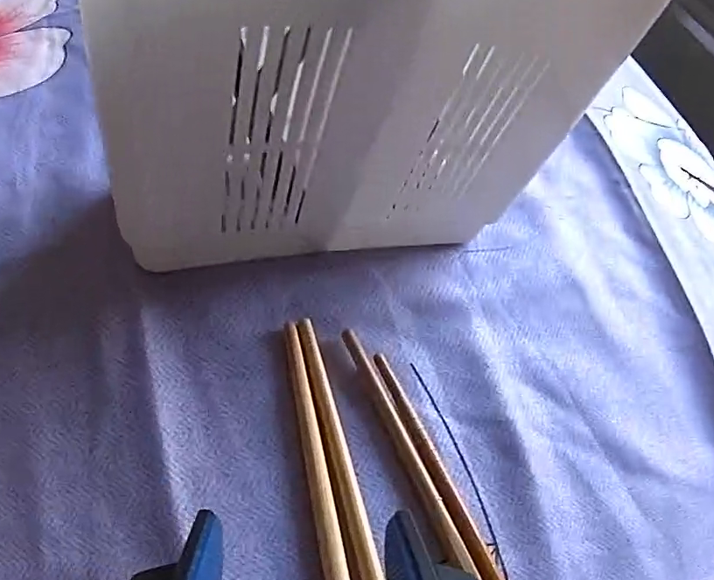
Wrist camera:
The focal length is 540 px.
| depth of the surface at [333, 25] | 104 mm |
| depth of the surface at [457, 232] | 203 mm |
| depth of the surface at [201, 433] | 150 mm |
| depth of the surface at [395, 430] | 162 mm |
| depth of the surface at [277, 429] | 156 mm |
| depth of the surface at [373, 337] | 181 mm |
